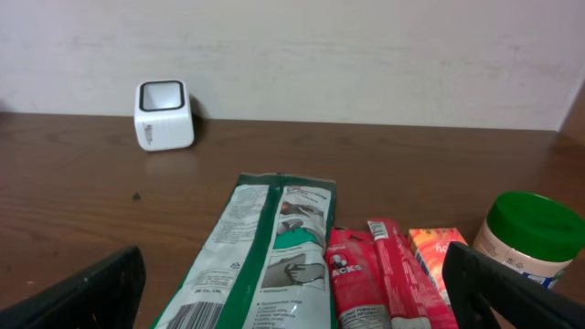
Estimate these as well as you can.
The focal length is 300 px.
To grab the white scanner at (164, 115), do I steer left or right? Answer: left
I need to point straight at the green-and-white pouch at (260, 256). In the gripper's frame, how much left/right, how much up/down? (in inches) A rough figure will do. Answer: 1 inch to the left, 5 inches down
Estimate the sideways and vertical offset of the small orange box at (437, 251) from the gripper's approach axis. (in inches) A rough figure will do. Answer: 6 inches to the right; 5 inches down
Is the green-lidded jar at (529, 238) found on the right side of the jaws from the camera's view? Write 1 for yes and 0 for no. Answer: 1
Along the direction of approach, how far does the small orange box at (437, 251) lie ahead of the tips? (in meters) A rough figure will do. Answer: 0.15 meters
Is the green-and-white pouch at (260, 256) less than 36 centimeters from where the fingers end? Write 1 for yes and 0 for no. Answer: 1
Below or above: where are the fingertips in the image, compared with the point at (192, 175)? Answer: below
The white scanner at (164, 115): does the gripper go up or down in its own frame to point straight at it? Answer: down
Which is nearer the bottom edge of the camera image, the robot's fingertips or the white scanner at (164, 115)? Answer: the robot's fingertips
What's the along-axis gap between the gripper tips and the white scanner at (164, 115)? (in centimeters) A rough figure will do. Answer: 39 centimeters
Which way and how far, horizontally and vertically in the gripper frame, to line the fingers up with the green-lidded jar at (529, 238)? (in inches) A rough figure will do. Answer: 8 inches to the right; 3 inches down
